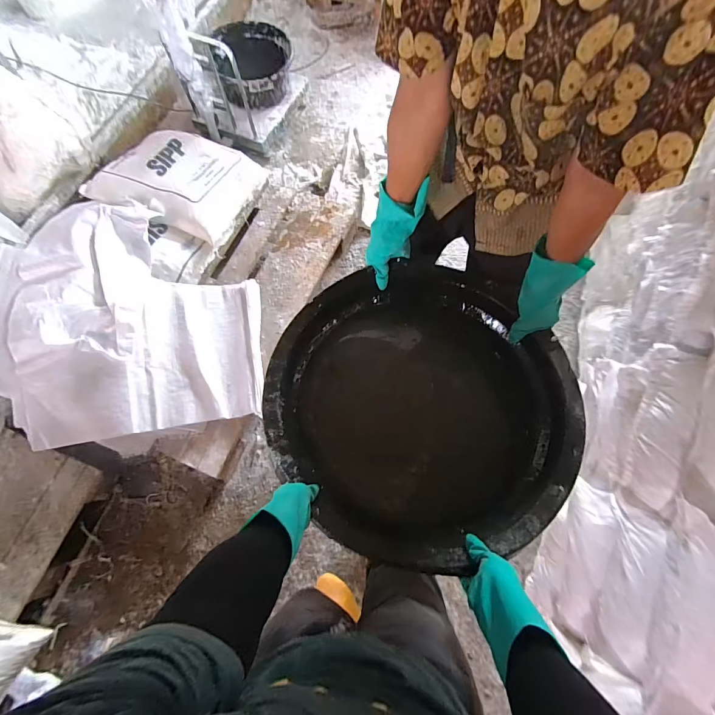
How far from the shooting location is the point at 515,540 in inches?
27.13

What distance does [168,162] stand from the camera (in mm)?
1519

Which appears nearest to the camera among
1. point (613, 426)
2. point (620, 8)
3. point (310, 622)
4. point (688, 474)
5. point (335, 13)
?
point (620, 8)

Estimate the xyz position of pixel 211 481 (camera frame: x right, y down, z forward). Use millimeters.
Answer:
(-554, 469, 1399)

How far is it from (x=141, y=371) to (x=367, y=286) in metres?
0.85

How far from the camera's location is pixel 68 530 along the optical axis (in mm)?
1242

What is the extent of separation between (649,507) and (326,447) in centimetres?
80.9

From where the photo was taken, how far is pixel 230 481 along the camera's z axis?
1.37m

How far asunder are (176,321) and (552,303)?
1.20 m

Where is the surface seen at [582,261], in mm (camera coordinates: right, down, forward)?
(419, -178, 687)

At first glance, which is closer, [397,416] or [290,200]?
[397,416]

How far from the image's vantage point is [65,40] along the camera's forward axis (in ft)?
5.93

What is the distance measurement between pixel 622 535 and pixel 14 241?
2182 millimetres

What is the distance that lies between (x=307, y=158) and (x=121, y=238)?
982mm

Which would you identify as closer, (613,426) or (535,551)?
(613,426)

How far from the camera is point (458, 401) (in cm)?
93.7

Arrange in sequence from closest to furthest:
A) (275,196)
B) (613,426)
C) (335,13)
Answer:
1. (613,426)
2. (275,196)
3. (335,13)

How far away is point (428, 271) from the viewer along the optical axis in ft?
3.08

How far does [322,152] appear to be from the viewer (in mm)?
1879

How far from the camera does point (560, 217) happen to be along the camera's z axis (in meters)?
0.63

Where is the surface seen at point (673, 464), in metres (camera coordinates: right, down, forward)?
(0.746, 0.252, 0.872)

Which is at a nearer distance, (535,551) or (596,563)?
(596,563)

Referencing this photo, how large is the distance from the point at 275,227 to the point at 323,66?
1.16 meters
